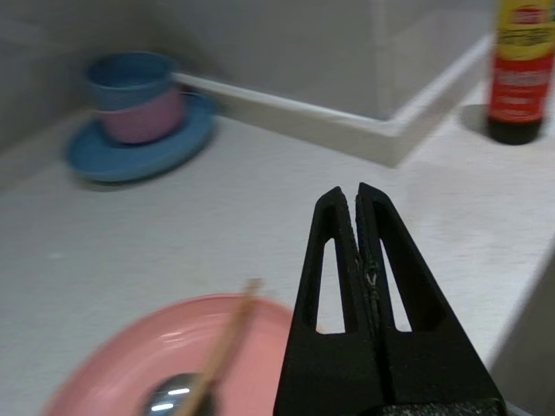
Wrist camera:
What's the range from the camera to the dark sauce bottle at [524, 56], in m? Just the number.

0.363

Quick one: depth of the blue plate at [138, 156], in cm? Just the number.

53.6

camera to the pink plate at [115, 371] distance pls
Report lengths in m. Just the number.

0.323

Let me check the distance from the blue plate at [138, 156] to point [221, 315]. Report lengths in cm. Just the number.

27.5

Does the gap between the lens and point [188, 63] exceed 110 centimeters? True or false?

False.

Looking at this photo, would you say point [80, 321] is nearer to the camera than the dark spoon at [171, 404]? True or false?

False.

